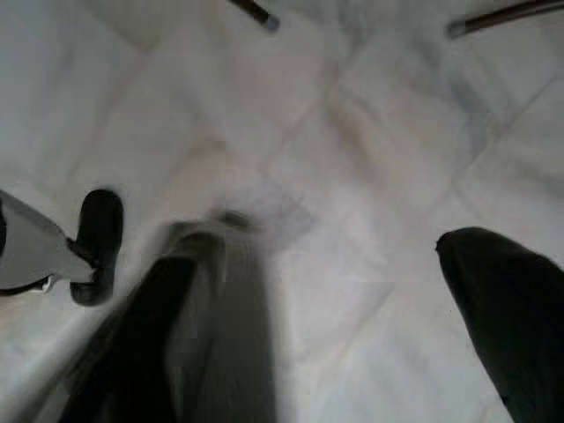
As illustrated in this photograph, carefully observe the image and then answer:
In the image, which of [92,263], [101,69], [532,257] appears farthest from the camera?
[101,69]

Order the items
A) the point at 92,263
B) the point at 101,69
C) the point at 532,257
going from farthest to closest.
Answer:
the point at 101,69
the point at 92,263
the point at 532,257

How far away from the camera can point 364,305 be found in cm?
63.1

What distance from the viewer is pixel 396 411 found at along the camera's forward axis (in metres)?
0.64

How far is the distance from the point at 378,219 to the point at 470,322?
552 mm

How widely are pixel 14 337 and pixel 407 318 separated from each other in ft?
2.27

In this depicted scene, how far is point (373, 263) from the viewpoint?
2.060ft

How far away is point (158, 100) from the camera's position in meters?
0.60

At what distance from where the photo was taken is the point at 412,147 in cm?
62.2

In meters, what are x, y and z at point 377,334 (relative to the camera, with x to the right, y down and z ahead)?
(0.170, 0.233, 0.635)

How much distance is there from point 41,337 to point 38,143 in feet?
1.11

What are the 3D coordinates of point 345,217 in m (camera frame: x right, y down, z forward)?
(0.110, 0.021, 0.623)

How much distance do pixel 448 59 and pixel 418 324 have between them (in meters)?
0.47

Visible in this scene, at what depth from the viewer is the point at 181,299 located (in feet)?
0.21

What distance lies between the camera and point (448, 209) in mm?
629

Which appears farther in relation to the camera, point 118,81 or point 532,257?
point 118,81

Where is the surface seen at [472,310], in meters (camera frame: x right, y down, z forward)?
(0.045, 0.025, 0.084)

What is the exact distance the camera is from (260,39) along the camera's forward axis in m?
0.60

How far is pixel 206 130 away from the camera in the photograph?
60.6 cm

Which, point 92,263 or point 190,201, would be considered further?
point 190,201

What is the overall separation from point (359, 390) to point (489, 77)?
60.2 centimetres

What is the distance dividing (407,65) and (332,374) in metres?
0.56
